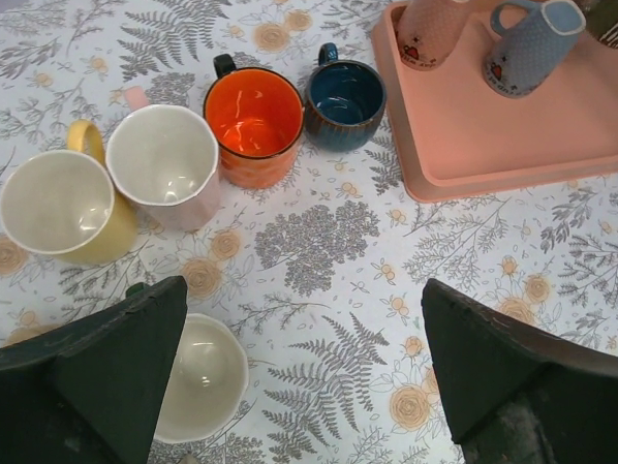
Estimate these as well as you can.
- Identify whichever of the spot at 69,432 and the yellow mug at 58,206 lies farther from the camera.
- The yellow mug at 58,206.
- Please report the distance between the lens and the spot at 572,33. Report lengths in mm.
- Approx. 386 millimetres.
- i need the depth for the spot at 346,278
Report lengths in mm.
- Approx. 408 millimetres.
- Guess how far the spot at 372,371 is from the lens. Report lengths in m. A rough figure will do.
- Approx. 0.39 metres.
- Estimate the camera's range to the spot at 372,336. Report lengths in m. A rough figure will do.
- Approx. 0.40 metres.
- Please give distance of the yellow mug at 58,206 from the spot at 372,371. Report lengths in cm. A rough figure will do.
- Approx. 33 centimetres.
